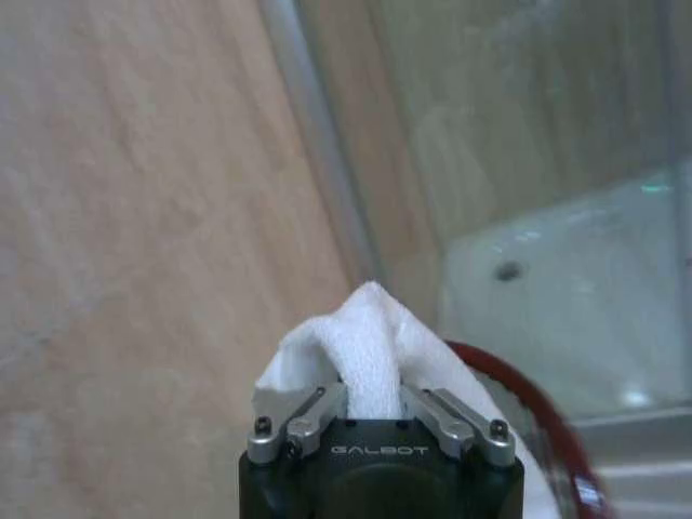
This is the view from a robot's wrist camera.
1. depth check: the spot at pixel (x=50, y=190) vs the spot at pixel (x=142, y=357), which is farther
I'd go with the spot at pixel (x=142, y=357).
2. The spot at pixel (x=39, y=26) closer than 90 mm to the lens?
no
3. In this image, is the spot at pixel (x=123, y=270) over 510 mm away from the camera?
no
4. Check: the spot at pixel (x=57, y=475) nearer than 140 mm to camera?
no
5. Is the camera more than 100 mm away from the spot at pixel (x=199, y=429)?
yes
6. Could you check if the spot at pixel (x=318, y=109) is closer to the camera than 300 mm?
no
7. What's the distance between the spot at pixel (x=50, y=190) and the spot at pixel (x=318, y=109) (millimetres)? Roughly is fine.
299 mm or so.
